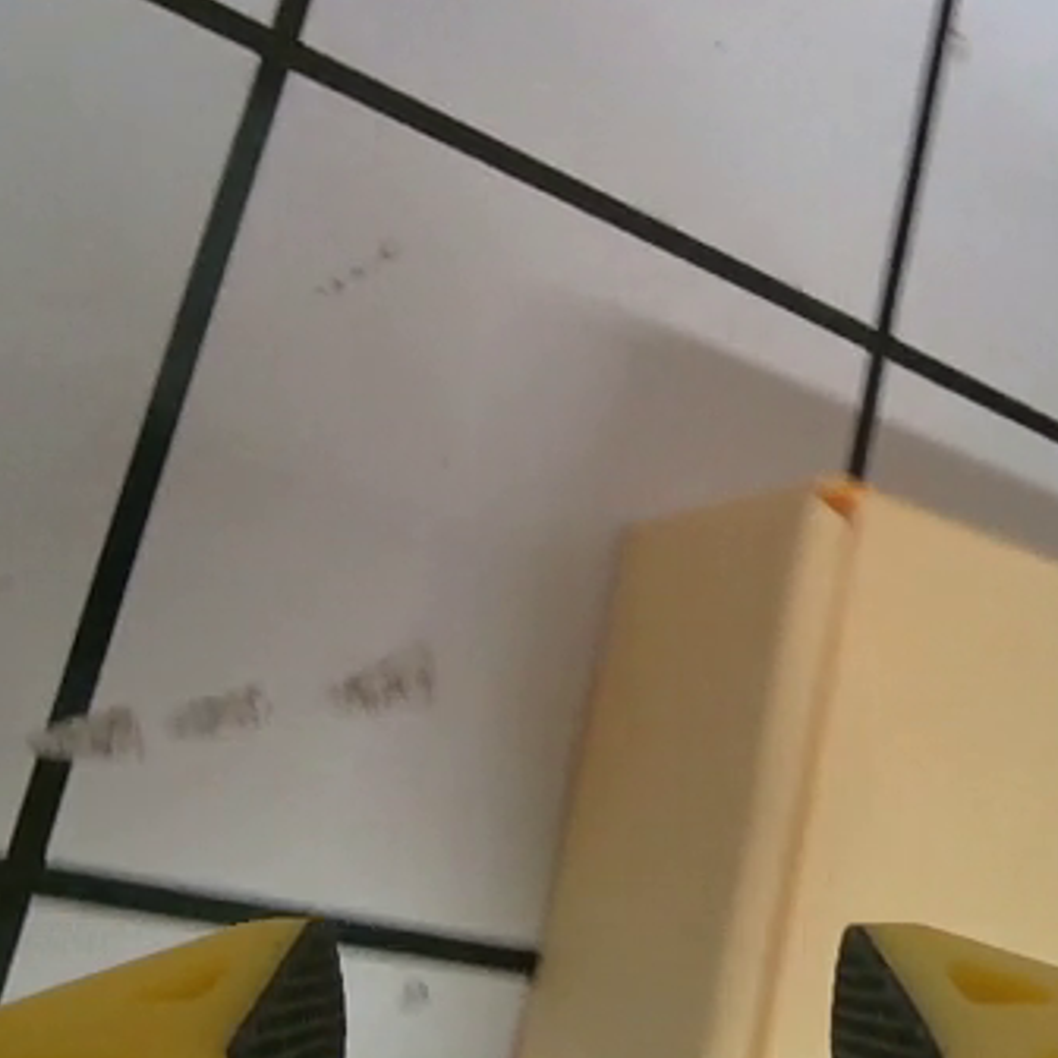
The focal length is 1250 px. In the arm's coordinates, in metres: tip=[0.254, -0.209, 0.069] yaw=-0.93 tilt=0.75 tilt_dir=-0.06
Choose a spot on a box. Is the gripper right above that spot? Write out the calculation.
Box: at (873, 716)
Spot straight below the gripper: (315, 858)
Error right in the image ≈ 0.051 m
Error up in the image ≈ 0.017 m
Image right, in the arm's axes = (cos(yaw), sin(yaw)) = (cos(-0.93), sin(-0.93)) = (0.598, -0.802)
Image up, in the arm's axes = (-sin(yaw), cos(yaw)) = (0.802, 0.598)
Move = error right · image right + error up · image up = 0.051 · (0.598, -0.802) + 0.017 · (0.802, 0.598) = (0.044, -0.031) m
Goal = tip + move = (0.254, -0.209) + (0.044, -0.031) = (0.298, -0.240) m
Distance to move = √(0.044² + (-0.031)²) = 0.054 m
Lined up (within 0.02 m)? 0.054 ≥ 0.02, so no
